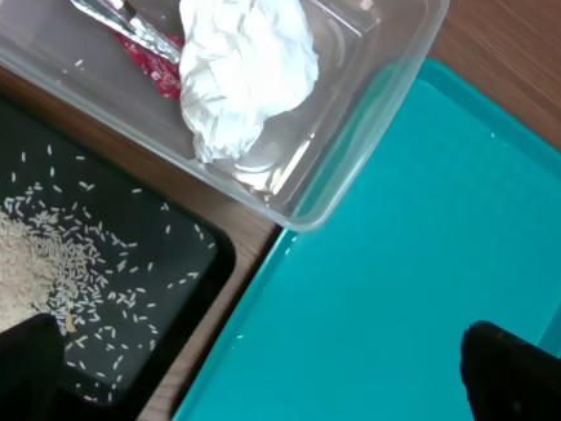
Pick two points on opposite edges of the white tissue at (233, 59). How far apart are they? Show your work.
Real size: about 10.1 cm
Endpoints: (181, 59), (316, 59)
Size in the image = 316 - 181 = 135 px
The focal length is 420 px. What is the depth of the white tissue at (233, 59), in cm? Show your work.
Depth = focal length * real size / size in the image = 420 * 10.1 / 135 = 31.4 cm
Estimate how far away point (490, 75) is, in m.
0.39
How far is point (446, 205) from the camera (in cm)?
38.4
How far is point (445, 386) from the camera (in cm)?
39.4
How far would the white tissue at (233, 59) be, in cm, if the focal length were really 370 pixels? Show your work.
Depth = focal length * real size / size in the image = 370 * 10.1 / 135 = 27.7 cm
